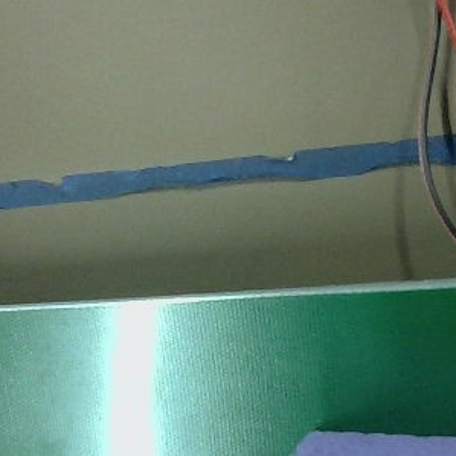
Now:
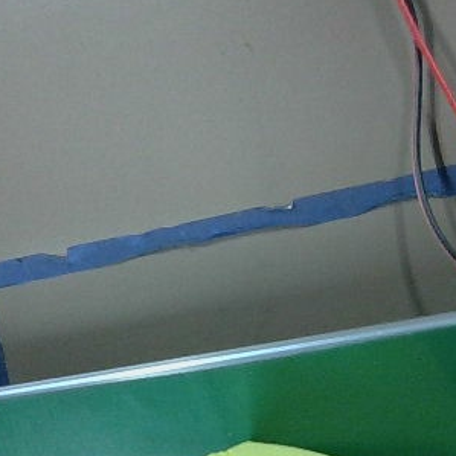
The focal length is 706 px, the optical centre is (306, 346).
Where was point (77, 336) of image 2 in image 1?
[63, 267]
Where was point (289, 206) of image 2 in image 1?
[289, 158]
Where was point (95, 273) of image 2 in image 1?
[88, 206]
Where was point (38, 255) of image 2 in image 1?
[33, 181]
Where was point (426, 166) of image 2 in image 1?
[432, 132]
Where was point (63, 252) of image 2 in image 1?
[57, 180]
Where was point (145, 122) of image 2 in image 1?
[154, 56]
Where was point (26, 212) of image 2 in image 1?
[25, 136]
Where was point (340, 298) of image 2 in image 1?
[331, 257]
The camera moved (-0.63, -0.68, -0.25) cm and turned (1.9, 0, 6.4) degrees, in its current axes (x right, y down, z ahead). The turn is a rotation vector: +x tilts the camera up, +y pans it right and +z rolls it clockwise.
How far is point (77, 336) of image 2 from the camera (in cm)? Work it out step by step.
Same point in image 1: (63, 267)
Lens distortion: small
Without the rotation = (63, 267) rotated by (-1.9, 0, -6.4) degrees = (58, 318)
Parallax in x = 58 - 77 = -19 px
Pixels from centre = 58 - 306 = -248 px
Depth = (focal length * move right - pixels from centre * move ahead) / parallax = (706 * (-0.63) - (-248) * (-0.25)) / (-19) = (-444.78 - 62) / (-19) = -506.78 / (-19) = 26.7 cm
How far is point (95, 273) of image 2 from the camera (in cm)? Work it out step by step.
Same point in image 1: (88, 206)
Lens distortion: small
Without the rotation = (88, 206) rotated by (-1.9, 0, -6.4) degrees = (76, 255)
Parallax in x = 76 - 95 = -19 px
Pixels from centre = 76 - 306 = -230 px
Depth = (focal length * move right - pixels from centre * move ahead) / parallax = (706 * (-0.63) - (-230) * (-0.25)) / (-19) = (-444.78 - 57.5) / (-19) = -502.28 / (-19) = 26.4 cm
